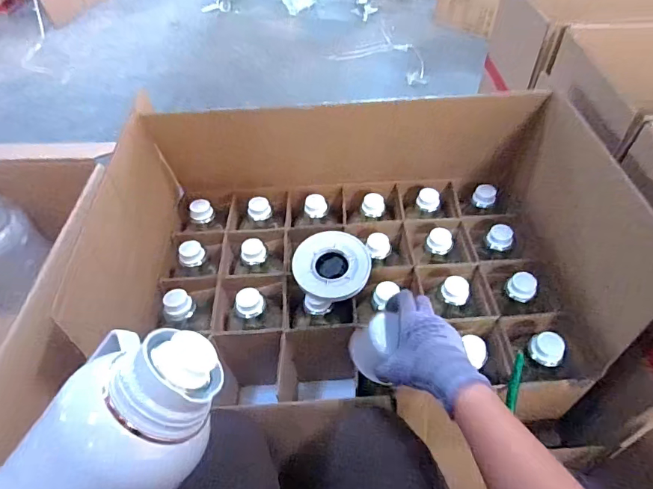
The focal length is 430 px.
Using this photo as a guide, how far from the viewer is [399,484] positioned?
0.48 m

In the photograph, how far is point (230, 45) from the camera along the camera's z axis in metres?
2.18

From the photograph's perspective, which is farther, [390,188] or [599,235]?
[390,188]

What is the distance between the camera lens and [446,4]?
209.5 cm

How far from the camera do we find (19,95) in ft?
5.95

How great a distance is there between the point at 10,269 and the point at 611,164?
95.3 cm

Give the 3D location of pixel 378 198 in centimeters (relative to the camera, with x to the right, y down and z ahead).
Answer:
(10.3, -8.7, 83.4)

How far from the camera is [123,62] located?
203.6 centimetres

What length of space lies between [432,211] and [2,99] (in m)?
1.87

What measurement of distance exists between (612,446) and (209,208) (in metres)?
0.77

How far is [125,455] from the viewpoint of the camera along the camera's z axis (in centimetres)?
31.6

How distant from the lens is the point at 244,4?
2.36 meters

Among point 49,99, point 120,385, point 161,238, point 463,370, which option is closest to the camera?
point 120,385

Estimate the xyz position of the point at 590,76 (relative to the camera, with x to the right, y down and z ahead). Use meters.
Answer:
(0.422, -0.266, 0.691)

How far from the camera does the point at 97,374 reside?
0.32m

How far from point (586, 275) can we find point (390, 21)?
199.0cm

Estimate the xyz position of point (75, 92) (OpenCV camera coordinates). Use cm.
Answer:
(-105.3, -63.7, 187.0)

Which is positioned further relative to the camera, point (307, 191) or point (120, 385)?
point (307, 191)

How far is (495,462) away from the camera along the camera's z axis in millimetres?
394

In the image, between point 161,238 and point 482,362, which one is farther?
point 161,238

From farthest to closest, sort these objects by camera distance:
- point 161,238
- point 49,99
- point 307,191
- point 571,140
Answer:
point 49,99
point 307,191
point 161,238
point 571,140

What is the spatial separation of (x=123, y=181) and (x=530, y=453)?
1.920 feet

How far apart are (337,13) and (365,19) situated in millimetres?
158
